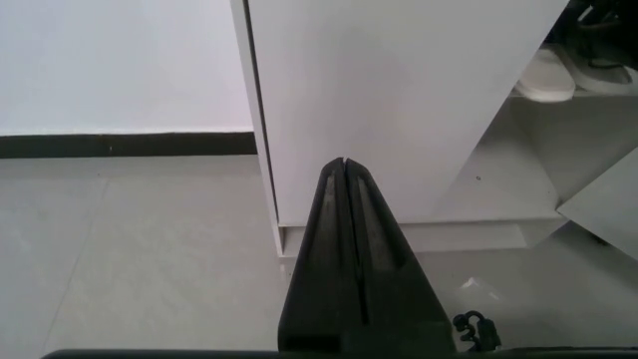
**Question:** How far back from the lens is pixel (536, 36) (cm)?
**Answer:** 29.0 centimetres

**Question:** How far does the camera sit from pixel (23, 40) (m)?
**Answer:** 0.581 metres

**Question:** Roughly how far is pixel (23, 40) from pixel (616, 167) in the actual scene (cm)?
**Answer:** 99.5 centimetres

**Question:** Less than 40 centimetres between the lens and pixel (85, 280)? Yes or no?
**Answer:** No

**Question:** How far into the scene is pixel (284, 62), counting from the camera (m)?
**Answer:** 0.300 metres

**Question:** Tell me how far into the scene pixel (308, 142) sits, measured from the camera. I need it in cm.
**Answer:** 38.8 centimetres

